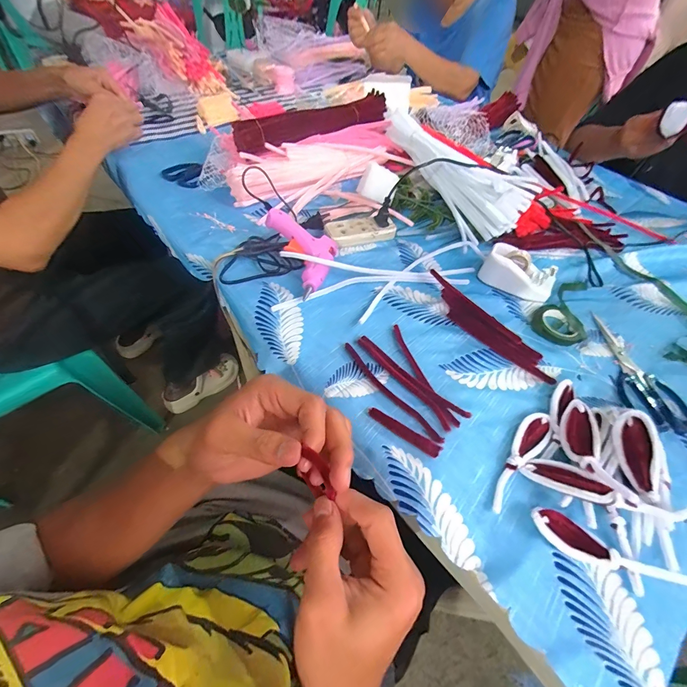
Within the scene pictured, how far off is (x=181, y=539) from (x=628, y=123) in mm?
967

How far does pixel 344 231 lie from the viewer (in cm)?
50.2

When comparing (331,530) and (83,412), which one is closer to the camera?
(331,530)

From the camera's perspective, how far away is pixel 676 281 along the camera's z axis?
54.0cm

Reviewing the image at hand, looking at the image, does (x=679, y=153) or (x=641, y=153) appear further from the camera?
(x=679, y=153)

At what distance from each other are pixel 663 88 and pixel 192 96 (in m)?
1.109

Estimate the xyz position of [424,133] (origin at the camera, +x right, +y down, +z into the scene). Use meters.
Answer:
(0.147, -0.381, 0.599)

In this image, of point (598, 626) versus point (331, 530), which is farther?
point (598, 626)

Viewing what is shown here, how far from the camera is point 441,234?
555mm

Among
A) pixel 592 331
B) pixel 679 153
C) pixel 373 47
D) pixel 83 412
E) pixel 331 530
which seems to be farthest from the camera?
pixel 83 412

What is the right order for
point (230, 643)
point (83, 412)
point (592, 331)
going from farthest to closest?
point (83, 412) → point (592, 331) → point (230, 643)

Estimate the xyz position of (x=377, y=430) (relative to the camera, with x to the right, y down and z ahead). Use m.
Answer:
(0.035, 0.088, 0.335)

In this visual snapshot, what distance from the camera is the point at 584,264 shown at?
0.546m

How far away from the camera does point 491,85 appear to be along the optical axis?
1.076 metres

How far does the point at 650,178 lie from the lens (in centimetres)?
78.8

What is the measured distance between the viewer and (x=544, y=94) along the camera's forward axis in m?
1.179

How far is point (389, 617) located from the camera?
7.56 inches

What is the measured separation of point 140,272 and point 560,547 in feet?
3.005

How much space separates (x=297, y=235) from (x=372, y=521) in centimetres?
37.2

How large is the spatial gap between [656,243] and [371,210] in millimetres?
523

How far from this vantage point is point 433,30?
106.1cm

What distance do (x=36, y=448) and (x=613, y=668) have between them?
4.646 feet

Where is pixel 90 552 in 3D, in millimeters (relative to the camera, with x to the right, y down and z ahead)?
(-229, 188, 298)
